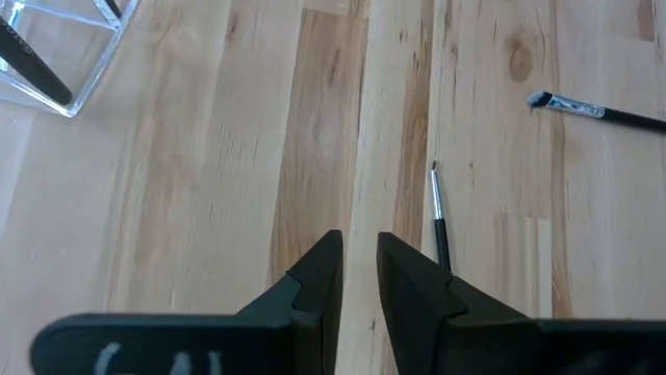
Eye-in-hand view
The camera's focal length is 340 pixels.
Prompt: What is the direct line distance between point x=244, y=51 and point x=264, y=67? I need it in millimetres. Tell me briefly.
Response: The Euclidean distance from point x=244, y=51 to point x=264, y=67 measures 16 mm.

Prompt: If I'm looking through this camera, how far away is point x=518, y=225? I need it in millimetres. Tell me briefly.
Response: The distance between the lens and point x=518, y=225 is 211 mm.

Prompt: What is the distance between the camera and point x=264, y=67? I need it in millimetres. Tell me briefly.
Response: Point x=264, y=67 sits 204 mm from the camera.

